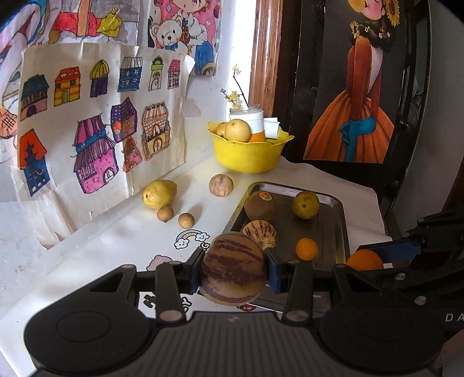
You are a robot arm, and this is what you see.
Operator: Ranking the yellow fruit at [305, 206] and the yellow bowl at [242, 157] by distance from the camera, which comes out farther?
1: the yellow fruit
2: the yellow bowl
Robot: 2
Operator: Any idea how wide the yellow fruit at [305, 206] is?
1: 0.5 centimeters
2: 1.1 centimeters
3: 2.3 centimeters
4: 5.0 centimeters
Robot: 4
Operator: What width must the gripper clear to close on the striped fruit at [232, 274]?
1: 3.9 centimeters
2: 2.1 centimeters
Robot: 1
